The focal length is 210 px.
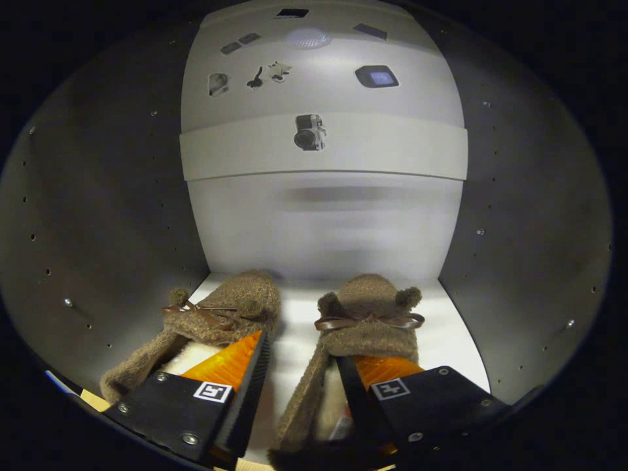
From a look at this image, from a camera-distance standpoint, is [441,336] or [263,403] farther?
[441,336]

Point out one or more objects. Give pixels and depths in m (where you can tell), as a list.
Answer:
- white cabinet floor (293, 327): 0.208 m
- pale grey shoe cabinet (103, 216)

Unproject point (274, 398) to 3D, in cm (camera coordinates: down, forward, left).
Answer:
(15.3, 12.3, 2.9)

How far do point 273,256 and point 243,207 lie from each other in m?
0.083

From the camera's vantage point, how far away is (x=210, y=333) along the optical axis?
0.370ft

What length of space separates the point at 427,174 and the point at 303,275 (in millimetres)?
212

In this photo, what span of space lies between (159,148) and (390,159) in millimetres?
254

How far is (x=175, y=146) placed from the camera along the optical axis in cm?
20.1

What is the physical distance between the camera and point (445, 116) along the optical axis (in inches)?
6.68

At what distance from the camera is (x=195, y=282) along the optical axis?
0.853ft

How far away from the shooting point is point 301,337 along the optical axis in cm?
19.4

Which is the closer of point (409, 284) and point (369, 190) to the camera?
point (369, 190)

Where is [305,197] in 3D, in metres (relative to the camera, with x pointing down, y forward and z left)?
(-0.047, 0.232, 0.009)

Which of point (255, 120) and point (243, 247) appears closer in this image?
point (255, 120)

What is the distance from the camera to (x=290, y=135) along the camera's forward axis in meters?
0.203

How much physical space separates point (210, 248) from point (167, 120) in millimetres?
210

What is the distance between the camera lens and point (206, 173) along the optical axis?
0.227 metres

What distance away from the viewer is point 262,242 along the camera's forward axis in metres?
0.264
